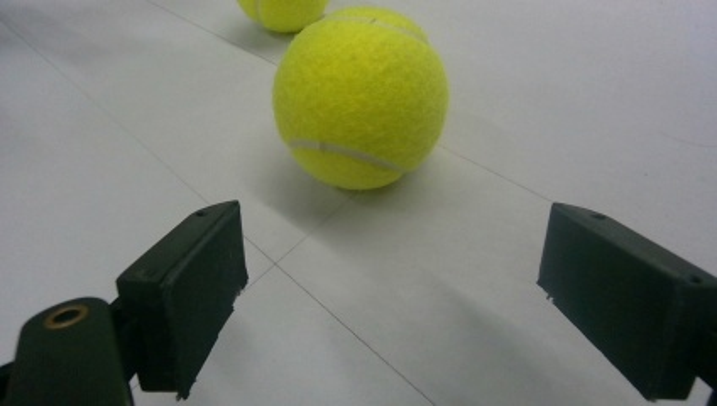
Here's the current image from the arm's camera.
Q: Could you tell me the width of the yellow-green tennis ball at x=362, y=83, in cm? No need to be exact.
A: Just about 6 centimeters.
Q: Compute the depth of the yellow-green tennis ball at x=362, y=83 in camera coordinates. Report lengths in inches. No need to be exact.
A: It's 4 inches away.
